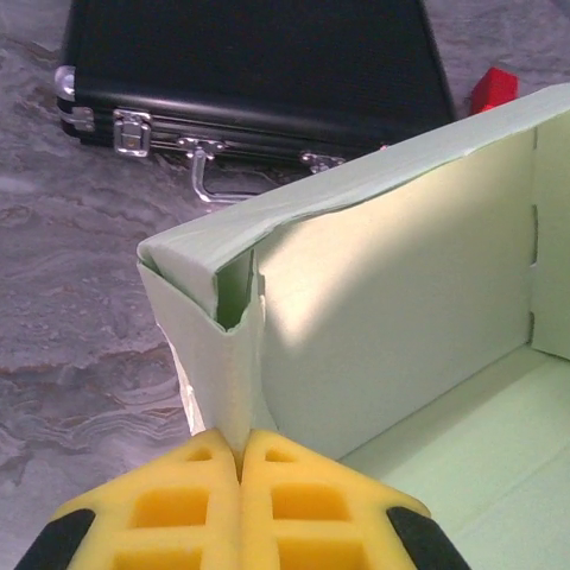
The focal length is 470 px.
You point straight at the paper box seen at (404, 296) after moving 5.4 centimeters to the right and 0.3 centimeters up.
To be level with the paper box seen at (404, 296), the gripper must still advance 6.7 centimeters.
